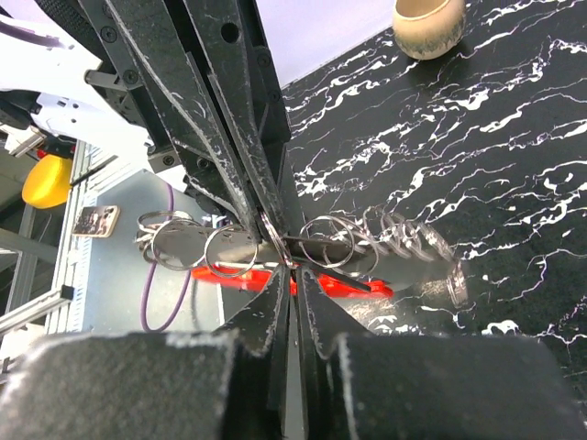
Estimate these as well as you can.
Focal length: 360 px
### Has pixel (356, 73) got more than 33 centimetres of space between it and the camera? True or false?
true

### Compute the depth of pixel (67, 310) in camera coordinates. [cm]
74.6

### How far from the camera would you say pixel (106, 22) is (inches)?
5.8

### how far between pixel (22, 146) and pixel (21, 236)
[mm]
1239

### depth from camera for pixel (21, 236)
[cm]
214.8

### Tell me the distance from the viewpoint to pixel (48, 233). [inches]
98.0

